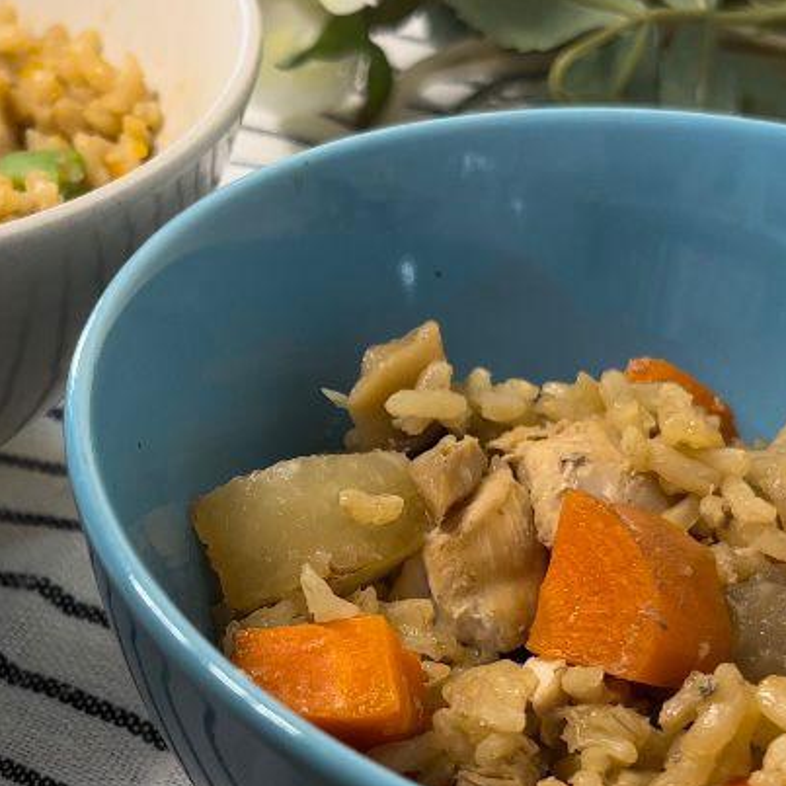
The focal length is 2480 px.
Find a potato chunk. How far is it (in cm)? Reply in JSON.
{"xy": [307, 525], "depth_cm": 31.6}
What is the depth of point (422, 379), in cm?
33.4
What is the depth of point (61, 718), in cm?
34.8
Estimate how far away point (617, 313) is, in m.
0.35
